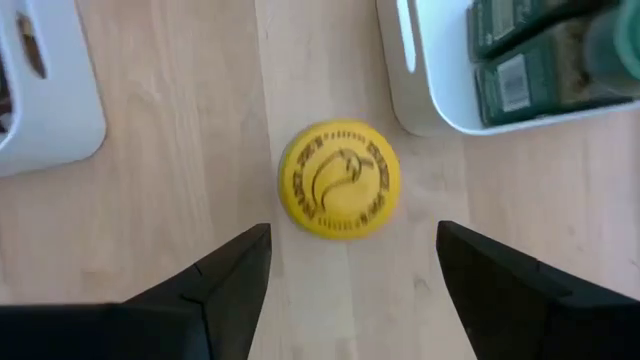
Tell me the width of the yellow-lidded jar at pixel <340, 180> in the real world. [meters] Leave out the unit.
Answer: 0.047
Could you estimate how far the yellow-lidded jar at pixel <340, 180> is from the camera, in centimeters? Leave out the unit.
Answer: 12.3
